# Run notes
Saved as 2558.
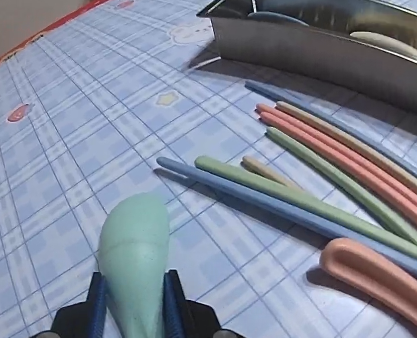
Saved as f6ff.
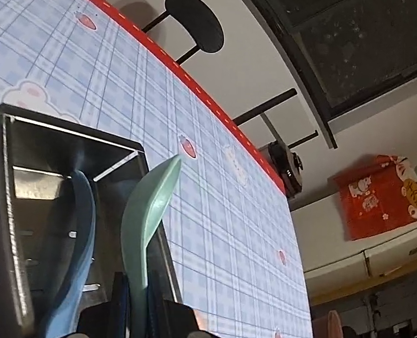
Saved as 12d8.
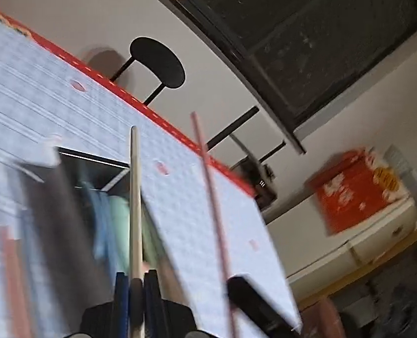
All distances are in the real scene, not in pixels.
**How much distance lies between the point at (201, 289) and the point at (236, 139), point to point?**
141.3 centimetres.

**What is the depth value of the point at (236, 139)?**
173.2 centimetres.

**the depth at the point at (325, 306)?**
109.1 centimetres.

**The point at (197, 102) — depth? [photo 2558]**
20.2 centimetres.

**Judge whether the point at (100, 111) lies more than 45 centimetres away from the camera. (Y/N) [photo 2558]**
N.

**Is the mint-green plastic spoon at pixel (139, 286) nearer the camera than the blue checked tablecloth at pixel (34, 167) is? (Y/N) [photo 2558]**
Y.

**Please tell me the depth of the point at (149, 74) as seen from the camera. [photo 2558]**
23.7 centimetres.

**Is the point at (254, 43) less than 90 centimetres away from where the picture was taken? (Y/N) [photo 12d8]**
N.

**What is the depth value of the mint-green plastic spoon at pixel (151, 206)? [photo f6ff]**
12.0 centimetres.

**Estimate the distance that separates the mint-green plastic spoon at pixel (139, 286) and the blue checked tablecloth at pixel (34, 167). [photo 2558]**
13.3 centimetres.

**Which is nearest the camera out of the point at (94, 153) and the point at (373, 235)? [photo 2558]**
The point at (373, 235).

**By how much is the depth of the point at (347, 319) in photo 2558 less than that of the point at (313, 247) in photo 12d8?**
173.7 centimetres.

